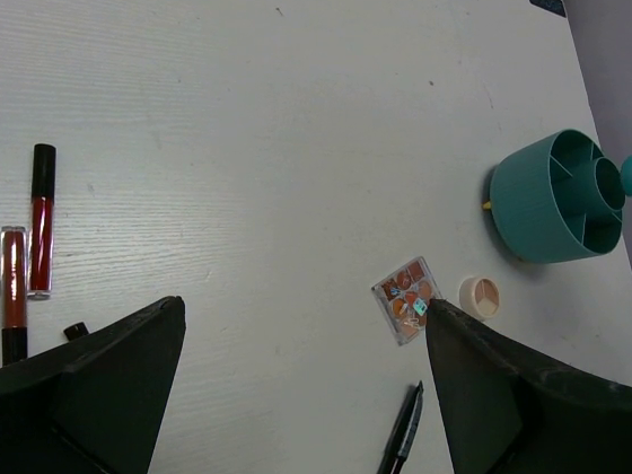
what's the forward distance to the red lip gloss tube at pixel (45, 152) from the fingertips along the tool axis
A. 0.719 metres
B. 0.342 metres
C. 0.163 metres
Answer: C
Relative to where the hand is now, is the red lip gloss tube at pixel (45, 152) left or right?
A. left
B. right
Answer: A
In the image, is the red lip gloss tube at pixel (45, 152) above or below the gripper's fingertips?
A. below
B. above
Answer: B
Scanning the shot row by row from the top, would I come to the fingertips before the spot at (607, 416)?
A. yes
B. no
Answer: A
